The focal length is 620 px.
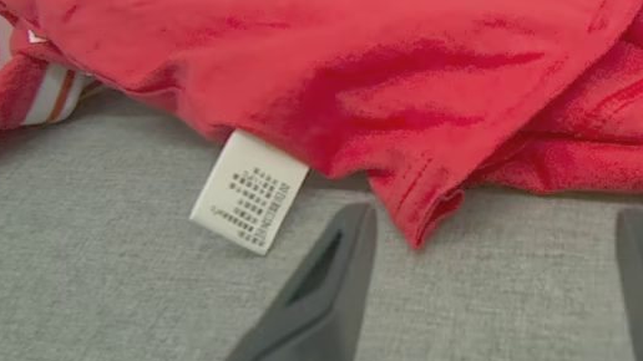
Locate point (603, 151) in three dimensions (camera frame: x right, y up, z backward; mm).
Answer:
(77, 9, -158)

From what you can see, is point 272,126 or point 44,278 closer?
point 272,126

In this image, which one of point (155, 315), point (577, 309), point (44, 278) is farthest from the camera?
point (44, 278)

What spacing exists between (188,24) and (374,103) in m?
0.075

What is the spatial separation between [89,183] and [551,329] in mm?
181

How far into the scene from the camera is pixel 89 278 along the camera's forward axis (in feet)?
0.693

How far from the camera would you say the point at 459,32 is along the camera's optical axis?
179mm

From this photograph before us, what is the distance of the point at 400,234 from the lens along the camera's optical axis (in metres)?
0.177

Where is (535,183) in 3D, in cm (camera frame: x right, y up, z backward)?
(6.1, -0.1, -16.9)

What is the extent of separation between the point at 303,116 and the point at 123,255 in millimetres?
73

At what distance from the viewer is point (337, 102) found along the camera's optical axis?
0.189 metres

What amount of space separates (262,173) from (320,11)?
2.18 inches

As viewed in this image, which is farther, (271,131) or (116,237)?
(116,237)

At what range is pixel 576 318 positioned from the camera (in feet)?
0.454

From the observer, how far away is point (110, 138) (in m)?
0.275

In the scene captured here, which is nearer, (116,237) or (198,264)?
(198,264)

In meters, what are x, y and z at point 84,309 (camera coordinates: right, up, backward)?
(-0.067, -0.038, -0.201)

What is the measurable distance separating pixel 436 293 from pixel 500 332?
0.021 meters

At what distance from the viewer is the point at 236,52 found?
19.9 centimetres

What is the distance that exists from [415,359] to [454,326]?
0.040 feet

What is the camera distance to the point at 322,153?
191 millimetres

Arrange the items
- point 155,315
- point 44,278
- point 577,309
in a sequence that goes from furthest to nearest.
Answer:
point 44,278 → point 155,315 → point 577,309

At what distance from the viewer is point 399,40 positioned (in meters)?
0.182
